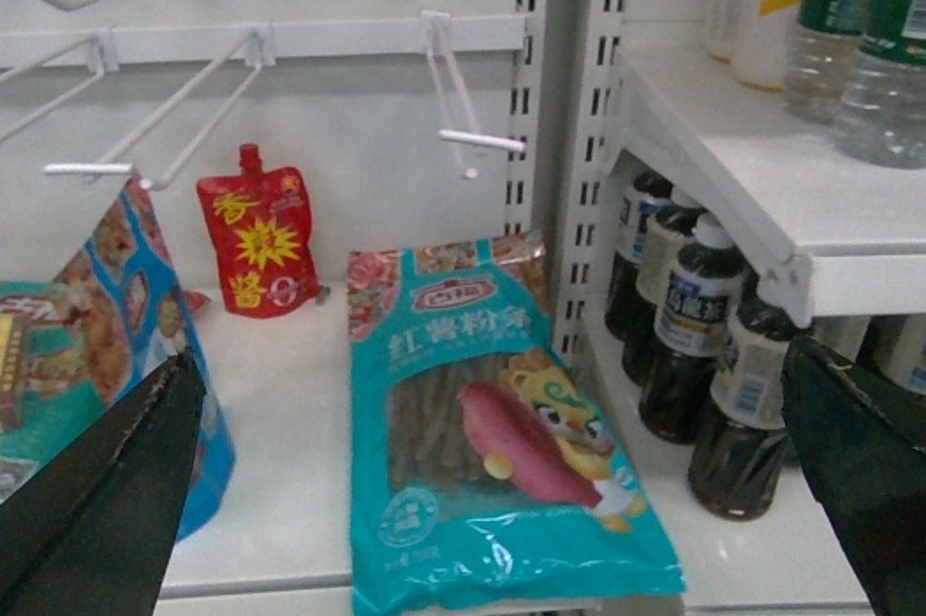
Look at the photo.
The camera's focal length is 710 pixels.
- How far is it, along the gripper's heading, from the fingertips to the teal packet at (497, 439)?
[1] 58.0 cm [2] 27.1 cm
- [2] 27.1 cm
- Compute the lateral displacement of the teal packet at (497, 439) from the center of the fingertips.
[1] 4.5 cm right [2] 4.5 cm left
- [1] 4.5 cm right
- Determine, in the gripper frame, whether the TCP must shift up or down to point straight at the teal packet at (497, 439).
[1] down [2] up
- [1] down
